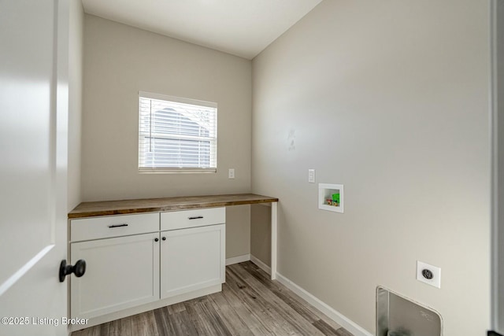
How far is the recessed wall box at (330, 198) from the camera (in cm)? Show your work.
Opposite edges: (331, 183), (331, 211)
Actual size ≈ 23.9 cm
Size in pixels = 211 - 183 = 28 px
Focal length ≈ 230 px
Depth = focal length · actual size / size in pixels = 230 · 23.9 / 28 = 196.3 cm
